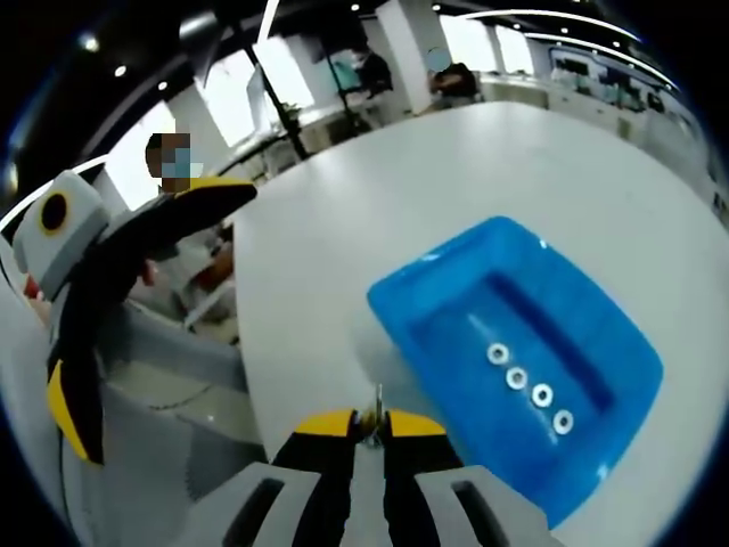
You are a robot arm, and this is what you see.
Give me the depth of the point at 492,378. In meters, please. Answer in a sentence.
In this image, the depth of the point at 492,378 is roughly 0.14 m.

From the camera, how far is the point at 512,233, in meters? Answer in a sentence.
Relative to the camera, the point at 512,233 sits at a depth of 0.15 m.

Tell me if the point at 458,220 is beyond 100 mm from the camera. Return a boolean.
true

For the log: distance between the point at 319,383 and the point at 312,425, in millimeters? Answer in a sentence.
The Euclidean distance from the point at 319,383 to the point at 312,425 measures 98 mm.

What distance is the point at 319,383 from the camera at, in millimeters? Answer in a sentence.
The camera sees the point at 319,383 at a depth of 176 mm.

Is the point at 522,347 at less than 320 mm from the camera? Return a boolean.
true

